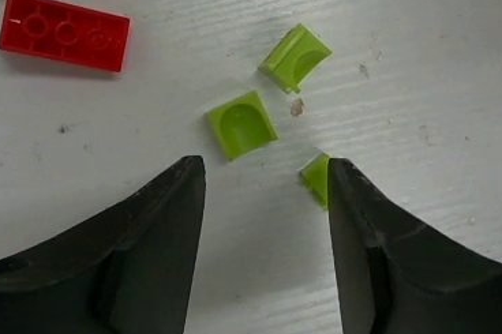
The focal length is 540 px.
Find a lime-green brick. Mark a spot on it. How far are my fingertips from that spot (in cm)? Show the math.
Where the fingertips would meet: pixel (272, 169), depth ~ 14.9 cm
Lime-green brick: pixel (298, 55), depth ~ 15.2 cm
Ahead = object depth - fingertip depth = 15.2 - 14.9 = 0.3 cm
Right of the fingertips ~ 0.7 cm
Down from the fingertips ~ -3.2 cm
Total distance = sqrt(ahead**2 + right**2 + down**2) = sqrt(0.3**2 + 0.7**2 + (-3.2)**2) = 3.3 cm
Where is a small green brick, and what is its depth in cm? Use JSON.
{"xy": [313, 175], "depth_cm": 16.3}
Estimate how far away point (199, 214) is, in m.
0.140
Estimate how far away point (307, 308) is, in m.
0.169
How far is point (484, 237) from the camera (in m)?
0.178
